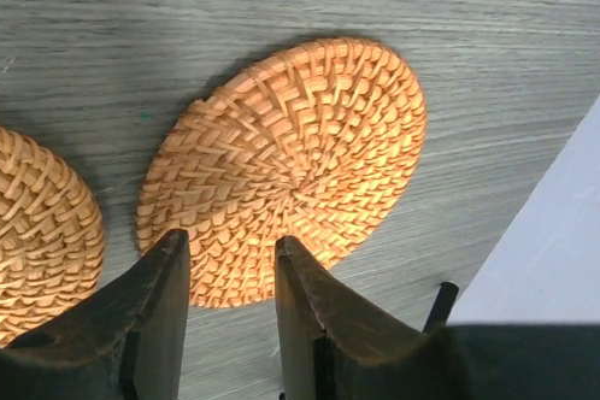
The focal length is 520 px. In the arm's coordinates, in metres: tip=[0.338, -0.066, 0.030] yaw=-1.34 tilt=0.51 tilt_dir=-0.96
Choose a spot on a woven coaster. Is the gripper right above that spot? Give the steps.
Woven coaster: pixel (287, 156)
Going straight down, the gripper lands at: (212, 217)
Offset right in the image ~ 0.025 m
Offset up in the image ~ 0.015 m
Image right, in the arm's axes = (cos(yaw), sin(yaw)) = (cos(-1.34), sin(-1.34)) = (0.229, -0.973)
Image up, in the arm's axes = (-sin(yaw), cos(yaw)) = (0.973, 0.229)
Move = offset right * image right + offset up * image up = 0.025 * (0.229, -0.973) + 0.015 * (0.973, 0.229) = (0.020, -0.021) m
Goal = tip + move = (0.338, -0.066) + (0.020, -0.021) = (0.358, -0.087) m
Length of the move = sqrt(0.020**2 + (-0.021)**2) = 0.029 m
Lined up (within 0.02 m)? 0.029 >= 0.02, so no
